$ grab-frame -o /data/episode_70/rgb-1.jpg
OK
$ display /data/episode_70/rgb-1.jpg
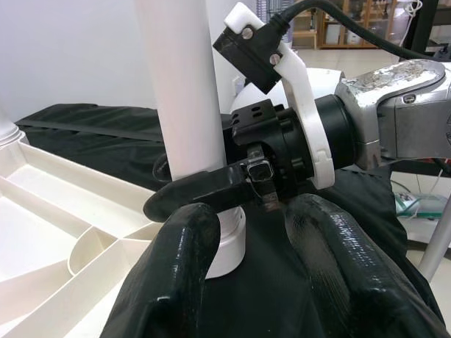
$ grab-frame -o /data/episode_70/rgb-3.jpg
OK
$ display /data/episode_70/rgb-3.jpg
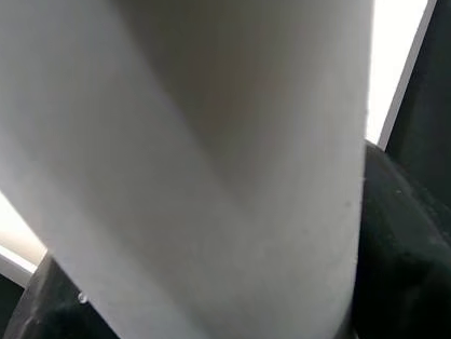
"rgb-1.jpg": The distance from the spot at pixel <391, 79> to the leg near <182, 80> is 0.117 m.
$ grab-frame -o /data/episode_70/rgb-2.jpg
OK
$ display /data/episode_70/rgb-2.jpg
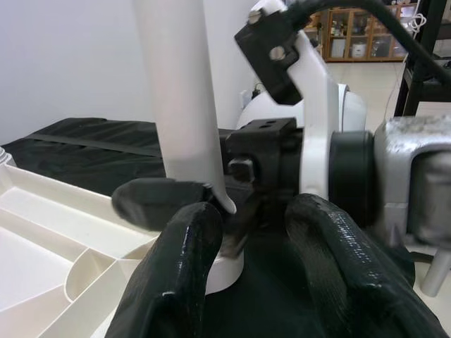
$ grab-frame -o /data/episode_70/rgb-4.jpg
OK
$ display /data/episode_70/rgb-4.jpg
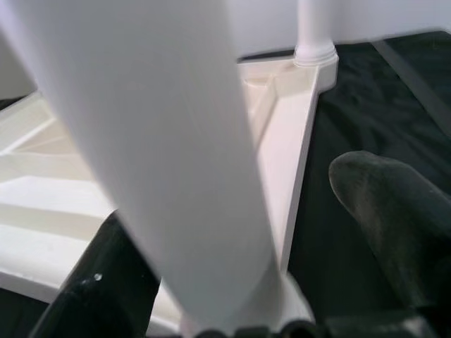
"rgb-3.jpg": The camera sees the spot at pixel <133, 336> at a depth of 0.066 m.
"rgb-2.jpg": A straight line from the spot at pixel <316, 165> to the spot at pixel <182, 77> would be 0.077 m long.
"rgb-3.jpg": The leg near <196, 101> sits 0.053 m from the camera.
